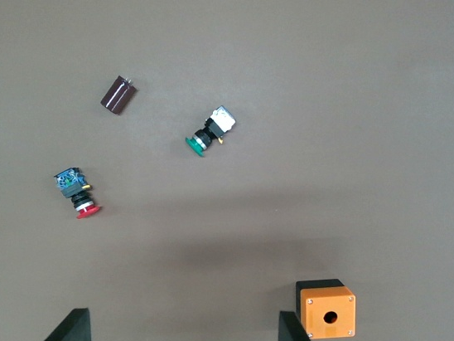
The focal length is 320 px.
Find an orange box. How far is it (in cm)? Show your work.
Pixel: (326, 307)
Opposite edges: (300, 312), (354, 312)
Size in pixels = 354 - 300 = 54 px
Real size ≈ 8.4 cm
Depth = focal length · real size / size in pixels = 320 · 8.4 / 54 = 49.8 cm
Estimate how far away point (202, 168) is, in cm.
52.3
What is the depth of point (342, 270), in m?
0.551
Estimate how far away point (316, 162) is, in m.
0.519
